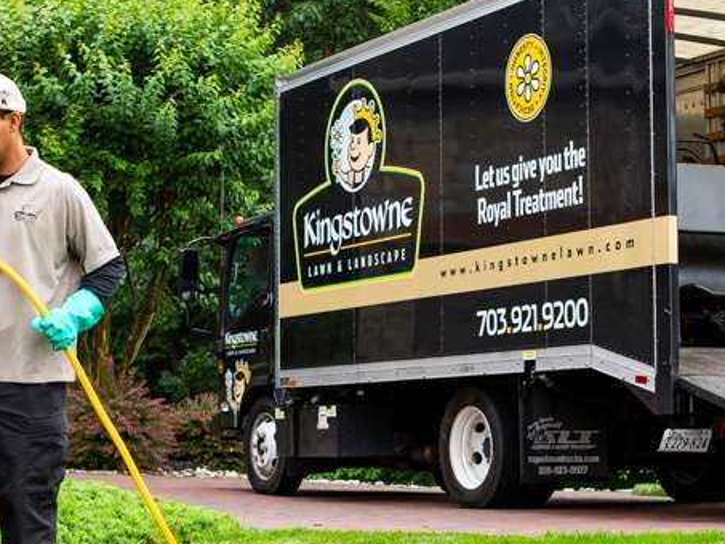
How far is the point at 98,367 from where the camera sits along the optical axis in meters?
19.6

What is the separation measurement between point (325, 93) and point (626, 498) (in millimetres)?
4356

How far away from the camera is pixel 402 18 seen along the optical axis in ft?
84.2

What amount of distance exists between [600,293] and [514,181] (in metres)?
1.19

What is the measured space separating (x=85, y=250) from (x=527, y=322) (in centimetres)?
521

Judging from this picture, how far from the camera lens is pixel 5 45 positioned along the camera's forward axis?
1917cm

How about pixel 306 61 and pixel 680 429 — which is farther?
pixel 306 61

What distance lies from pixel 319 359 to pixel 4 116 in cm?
756

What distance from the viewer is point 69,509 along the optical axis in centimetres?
900

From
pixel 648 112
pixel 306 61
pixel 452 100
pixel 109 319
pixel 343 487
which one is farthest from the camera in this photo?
pixel 306 61

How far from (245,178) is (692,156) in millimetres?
8420

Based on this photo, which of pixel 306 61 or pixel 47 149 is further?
pixel 306 61

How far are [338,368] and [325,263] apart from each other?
873 millimetres

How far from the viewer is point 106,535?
8732 mm

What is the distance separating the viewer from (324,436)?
43.9 feet

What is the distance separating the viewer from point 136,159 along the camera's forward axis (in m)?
19.5

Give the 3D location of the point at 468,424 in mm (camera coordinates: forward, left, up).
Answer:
(11778, -761, -1101)

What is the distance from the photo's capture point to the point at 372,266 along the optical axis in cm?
1244

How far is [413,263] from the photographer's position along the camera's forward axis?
39.0ft

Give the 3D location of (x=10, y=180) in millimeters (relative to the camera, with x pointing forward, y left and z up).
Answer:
(5896, 1256, 327)

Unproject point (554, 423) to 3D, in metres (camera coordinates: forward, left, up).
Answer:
(10.85, -1.27, -1.00)

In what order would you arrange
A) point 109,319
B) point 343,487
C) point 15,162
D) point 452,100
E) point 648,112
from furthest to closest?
1. point 109,319
2. point 343,487
3. point 452,100
4. point 648,112
5. point 15,162

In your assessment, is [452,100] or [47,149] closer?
[452,100]
